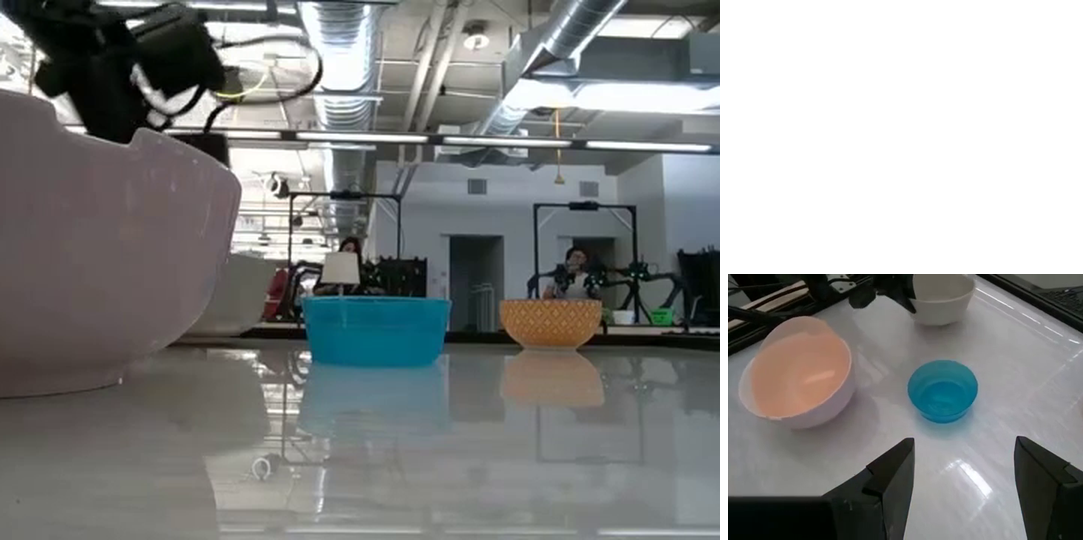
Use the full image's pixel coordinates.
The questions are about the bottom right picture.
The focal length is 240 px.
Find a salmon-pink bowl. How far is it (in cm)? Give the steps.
Location: (799, 371)
Endpoints: (759, 347), (845, 406)
Size in pixels = √((845 - 759)² + (406 - 347)²) = 104 px
Real size ≈ 18.7 cm
Distance = focal length · real size / size in pixels = 240 · 18.7 / 104 = 43.2 cm
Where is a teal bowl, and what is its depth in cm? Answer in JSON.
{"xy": [942, 391], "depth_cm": 46.8}
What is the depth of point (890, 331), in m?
0.58
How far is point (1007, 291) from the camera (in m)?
0.63
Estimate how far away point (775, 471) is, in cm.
41.1
